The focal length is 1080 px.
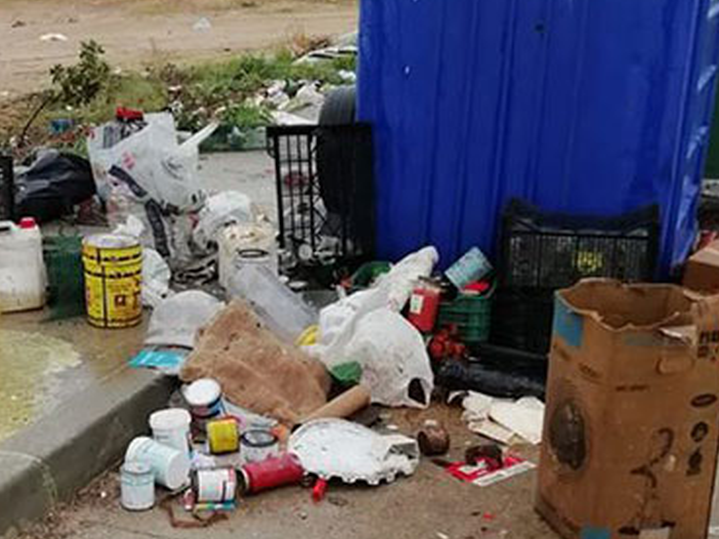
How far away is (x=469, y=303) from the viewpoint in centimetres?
425

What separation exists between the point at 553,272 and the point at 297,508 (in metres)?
1.58

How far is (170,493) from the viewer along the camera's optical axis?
3.25 meters

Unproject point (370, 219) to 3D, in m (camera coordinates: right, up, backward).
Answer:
(0.04, 0.22, -4.70)

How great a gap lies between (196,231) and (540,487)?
238 centimetres

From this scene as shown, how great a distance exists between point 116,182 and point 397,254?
136 cm

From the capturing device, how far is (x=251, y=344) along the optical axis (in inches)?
153

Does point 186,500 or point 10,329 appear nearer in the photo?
point 186,500

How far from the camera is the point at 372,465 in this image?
337 cm

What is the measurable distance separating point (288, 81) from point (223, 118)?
204 cm

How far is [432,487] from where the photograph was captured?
3373 millimetres

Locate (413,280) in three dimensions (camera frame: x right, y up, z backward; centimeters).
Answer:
(21, -4, -433)

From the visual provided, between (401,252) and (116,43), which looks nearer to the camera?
(401,252)

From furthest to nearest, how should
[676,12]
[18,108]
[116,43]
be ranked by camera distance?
[116,43]
[18,108]
[676,12]

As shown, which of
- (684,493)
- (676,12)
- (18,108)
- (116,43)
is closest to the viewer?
(684,493)

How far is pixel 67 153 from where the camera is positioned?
554 centimetres

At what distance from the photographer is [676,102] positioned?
4247 millimetres

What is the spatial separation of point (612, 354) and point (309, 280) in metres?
2.19

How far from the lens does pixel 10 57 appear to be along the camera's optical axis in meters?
15.0

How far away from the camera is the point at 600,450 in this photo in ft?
9.35

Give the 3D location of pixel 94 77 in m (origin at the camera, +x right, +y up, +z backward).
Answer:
(-2.34, 1.70, -9.45)

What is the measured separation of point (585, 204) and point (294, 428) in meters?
1.57

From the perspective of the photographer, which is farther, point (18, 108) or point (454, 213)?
point (18, 108)
